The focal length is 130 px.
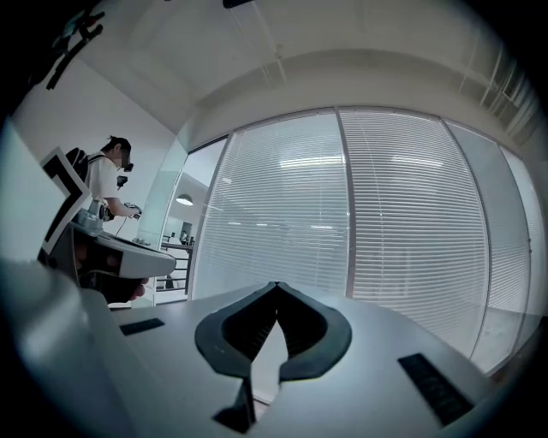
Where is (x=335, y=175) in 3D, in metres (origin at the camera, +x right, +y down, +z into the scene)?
(0.363, -0.253, 0.716)

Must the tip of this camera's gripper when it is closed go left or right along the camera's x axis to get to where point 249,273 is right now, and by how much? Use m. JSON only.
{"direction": "left", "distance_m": 0.140}

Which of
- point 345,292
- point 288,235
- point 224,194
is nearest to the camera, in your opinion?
point 345,292

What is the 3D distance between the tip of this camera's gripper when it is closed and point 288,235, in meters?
0.612

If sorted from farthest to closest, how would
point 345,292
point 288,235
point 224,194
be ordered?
point 224,194 > point 288,235 > point 345,292

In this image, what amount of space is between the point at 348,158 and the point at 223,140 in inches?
54.01

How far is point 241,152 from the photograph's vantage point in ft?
3.623

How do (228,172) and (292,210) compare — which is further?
(228,172)

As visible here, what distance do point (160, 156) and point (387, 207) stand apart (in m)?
2.589

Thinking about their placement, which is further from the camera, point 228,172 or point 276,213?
point 228,172

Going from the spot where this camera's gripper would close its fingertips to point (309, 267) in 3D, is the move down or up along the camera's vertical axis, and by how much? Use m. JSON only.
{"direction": "down", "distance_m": 0.197}

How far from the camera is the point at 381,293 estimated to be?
0.439 meters

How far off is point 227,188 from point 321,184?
719mm

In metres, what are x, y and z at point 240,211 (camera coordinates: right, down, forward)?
(-0.240, -0.043, 0.882)

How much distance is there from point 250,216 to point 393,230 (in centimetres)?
81.8

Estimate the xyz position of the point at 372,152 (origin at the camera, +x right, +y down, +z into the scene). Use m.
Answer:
(0.624, -0.419, 0.664)

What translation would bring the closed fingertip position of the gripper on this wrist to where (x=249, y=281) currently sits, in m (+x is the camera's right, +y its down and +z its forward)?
(-0.138, 0.313, 0.591)

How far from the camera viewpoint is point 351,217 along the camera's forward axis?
1.969ft

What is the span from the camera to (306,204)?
0.730m

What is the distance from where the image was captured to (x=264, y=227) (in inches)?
30.61

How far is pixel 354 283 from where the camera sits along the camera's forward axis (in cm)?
49.8

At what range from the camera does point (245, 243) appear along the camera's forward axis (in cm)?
78.8

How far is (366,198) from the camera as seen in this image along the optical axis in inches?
23.67

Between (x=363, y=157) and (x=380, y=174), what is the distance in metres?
0.151

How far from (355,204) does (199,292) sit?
117.0 centimetres

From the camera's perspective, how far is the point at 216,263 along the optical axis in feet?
2.686

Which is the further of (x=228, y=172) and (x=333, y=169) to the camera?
(x=228, y=172)
